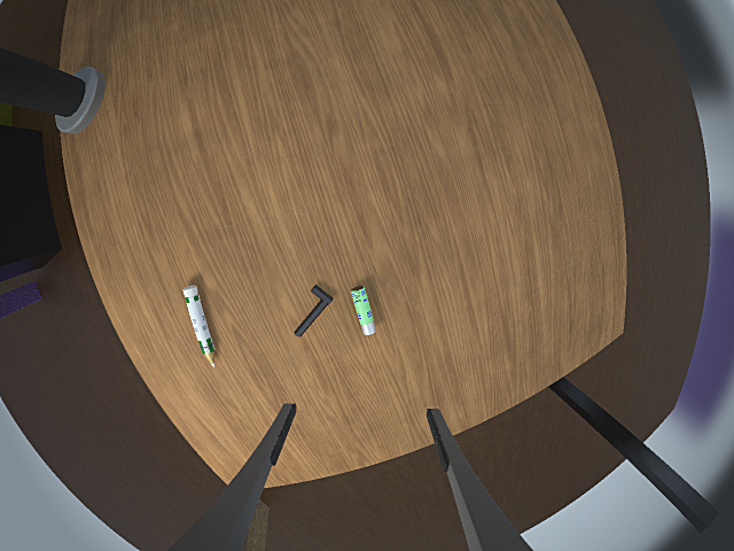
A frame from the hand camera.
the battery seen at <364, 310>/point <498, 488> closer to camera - The battery seen at <364, 310>.
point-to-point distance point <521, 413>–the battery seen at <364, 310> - 197.5 cm.
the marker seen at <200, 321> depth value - 26.5 cm.
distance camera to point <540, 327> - 34.0 cm.
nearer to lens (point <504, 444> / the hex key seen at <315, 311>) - The hex key seen at <315, 311>.
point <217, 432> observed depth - 31.6 cm.
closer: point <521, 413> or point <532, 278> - Point <532, 278>.
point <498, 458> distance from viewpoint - 174.9 cm.
